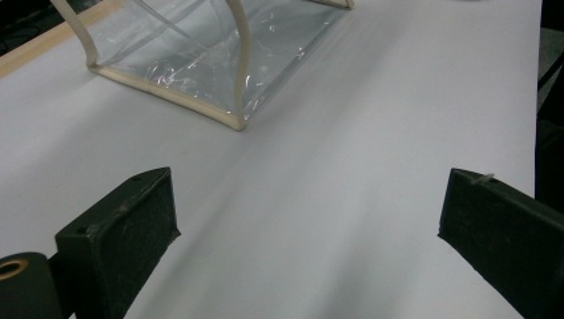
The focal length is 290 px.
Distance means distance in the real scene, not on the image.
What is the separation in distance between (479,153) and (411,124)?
0.057 metres

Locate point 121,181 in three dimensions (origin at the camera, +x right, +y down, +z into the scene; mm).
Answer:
(-129, 17, 231)

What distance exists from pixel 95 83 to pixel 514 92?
422mm

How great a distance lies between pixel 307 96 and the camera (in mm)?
280

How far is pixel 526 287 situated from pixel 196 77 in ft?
0.991

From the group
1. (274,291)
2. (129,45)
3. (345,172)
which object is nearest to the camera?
(274,291)

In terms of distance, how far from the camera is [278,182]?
0.736 ft

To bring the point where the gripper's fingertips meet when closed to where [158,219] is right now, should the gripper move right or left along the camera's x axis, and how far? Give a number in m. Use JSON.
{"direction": "left", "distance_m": 0.041}

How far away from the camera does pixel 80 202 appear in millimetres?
221

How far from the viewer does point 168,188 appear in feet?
0.262

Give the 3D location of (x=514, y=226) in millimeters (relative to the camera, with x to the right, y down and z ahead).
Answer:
(52, 15, 64)

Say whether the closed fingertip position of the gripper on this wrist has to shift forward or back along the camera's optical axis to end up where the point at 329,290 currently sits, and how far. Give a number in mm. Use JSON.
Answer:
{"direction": "forward", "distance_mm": 63}

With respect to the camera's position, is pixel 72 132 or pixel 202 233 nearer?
pixel 202 233

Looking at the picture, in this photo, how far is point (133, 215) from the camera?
6.4cm

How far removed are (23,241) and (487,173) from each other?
34.6 centimetres

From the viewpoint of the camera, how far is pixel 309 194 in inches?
8.54

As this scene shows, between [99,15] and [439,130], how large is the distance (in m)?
0.447

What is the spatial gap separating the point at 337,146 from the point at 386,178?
1.86 inches

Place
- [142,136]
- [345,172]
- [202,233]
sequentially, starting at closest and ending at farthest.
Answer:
[202,233] → [345,172] → [142,136]

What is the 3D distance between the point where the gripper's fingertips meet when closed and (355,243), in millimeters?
101

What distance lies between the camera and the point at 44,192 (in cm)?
22.8

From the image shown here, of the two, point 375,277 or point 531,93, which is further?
point 531,93

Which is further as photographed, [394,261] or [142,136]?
[142,136]

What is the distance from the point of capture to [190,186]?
8.87 inches

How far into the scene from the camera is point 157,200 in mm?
74

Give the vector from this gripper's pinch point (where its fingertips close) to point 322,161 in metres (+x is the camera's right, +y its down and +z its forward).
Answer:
(0.023, -0.006, 0.121)

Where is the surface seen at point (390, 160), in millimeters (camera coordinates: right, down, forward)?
(87, 0, 232)
